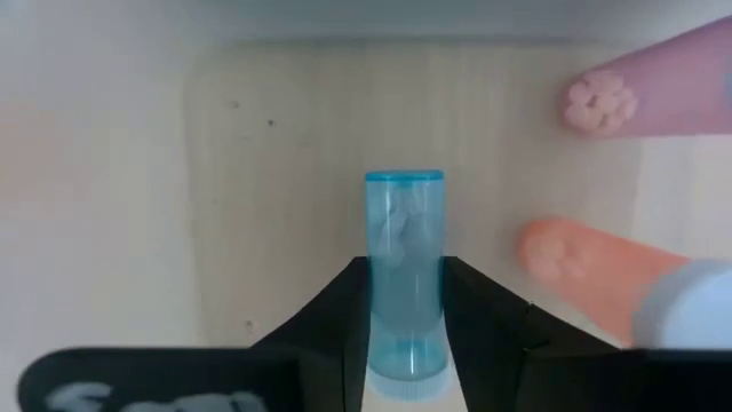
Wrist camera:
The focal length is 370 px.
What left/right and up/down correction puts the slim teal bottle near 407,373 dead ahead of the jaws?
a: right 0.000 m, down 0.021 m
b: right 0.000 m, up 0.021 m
a
